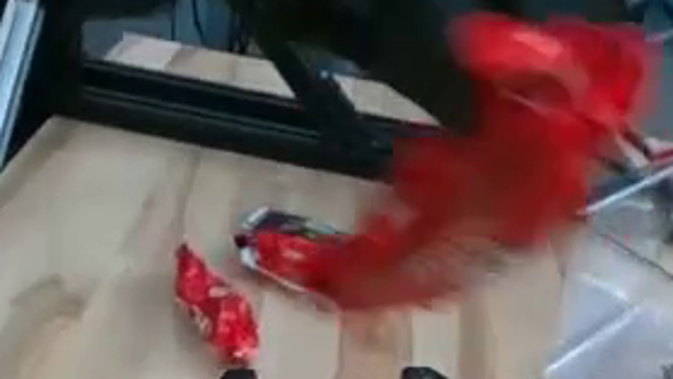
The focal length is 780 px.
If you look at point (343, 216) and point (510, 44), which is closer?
point (510, 44)

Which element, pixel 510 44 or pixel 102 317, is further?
pixel 102 317

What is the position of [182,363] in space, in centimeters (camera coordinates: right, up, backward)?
(-7.7, -8.6, -38.0)

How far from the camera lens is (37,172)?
508 millimetres

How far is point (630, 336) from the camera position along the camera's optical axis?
1.544 ft

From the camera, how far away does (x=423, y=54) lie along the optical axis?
13.0 centimetres

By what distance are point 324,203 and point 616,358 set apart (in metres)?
0.21

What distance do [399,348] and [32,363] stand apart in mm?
190

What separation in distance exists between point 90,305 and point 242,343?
88mm

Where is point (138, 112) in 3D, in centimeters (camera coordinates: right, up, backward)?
(-14.6, 5.6, -58.0)

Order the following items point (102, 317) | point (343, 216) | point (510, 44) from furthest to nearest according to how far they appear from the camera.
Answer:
point (343, 216) > point (102, 317) > point (510, 44)

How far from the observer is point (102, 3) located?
0.19 meters

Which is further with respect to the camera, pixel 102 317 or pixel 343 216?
pixel 343 216

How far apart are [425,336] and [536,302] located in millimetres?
90

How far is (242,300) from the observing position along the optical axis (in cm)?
40.1

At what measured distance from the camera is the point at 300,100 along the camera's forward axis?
22.69 inches

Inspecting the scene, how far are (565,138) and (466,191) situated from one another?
1.7cm

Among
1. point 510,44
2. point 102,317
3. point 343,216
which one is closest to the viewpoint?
point 510,44

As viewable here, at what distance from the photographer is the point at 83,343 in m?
0.38

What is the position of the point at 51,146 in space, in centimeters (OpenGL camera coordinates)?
(-19.9, 3.0, -54.3)

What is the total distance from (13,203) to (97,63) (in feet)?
0.58

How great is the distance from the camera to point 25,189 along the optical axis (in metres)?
0.49

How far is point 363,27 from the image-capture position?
15.7cm
